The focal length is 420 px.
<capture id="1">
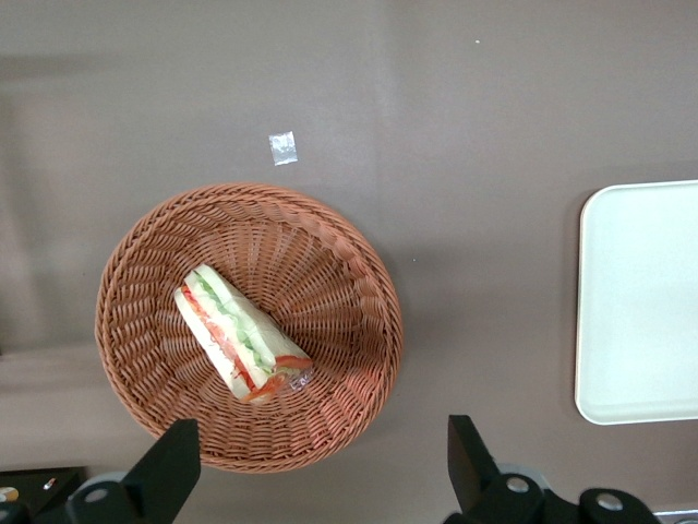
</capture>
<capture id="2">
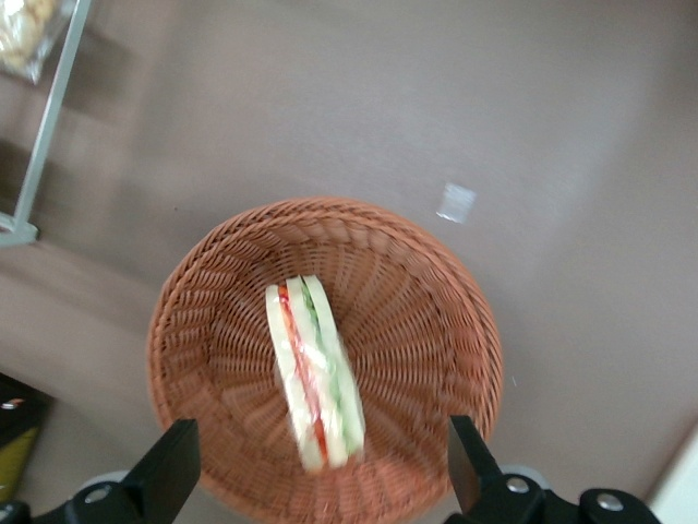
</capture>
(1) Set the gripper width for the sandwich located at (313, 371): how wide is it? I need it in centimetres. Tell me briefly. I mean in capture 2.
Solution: Width-wise, the sandwich located at (313, 371) comes in at 5.0 cm.
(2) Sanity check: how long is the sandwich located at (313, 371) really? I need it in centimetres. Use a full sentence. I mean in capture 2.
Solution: The span of the sandwich located at (313, 371) along its longest direction is 15.1 cm.
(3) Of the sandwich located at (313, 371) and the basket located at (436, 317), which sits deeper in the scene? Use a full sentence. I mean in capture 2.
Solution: Of the sandwich located at (313, 371) and the basket located at (436, 317), the one with the larger depth is the basket.
